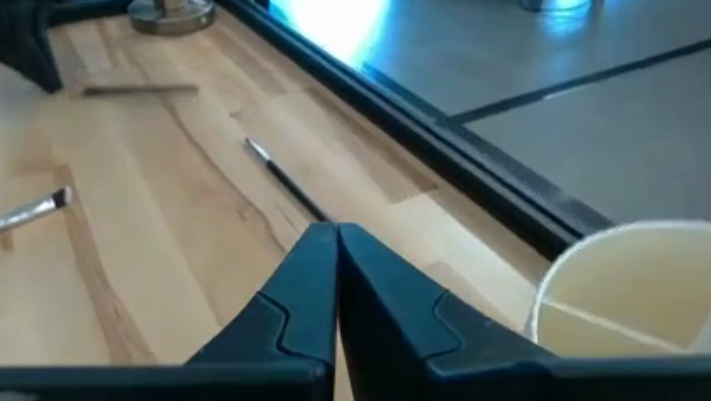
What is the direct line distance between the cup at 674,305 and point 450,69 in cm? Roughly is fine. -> 241 cm
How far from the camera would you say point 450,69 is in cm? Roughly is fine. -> 252 cm
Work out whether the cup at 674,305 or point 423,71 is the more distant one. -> point 423,71
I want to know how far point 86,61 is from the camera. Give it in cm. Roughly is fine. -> 51 cm
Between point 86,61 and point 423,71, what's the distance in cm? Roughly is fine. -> 211 cm
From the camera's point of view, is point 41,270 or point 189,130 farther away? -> point 189,130
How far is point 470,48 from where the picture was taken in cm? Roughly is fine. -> 272 cm
